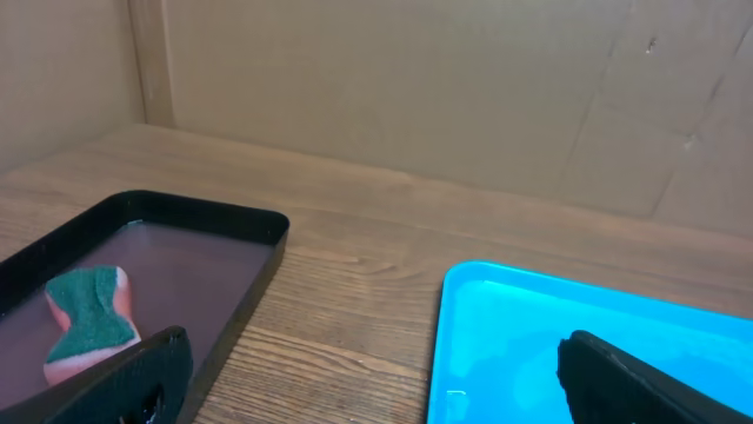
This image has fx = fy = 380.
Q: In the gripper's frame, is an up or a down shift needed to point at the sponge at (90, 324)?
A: In the gripper's own frame, pointing straight at the sponge at (90, 324) requires the gripper to move down.
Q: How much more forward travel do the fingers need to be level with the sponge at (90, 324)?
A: Counting only the direction the gripper points, the sponge at (90, 324) is ahead of the jaw tips by 12.6 cm.
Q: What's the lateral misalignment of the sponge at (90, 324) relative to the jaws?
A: The lateral shift required before the jaws line up with the sponge at (90, 324) is 19.5 cm to the left.
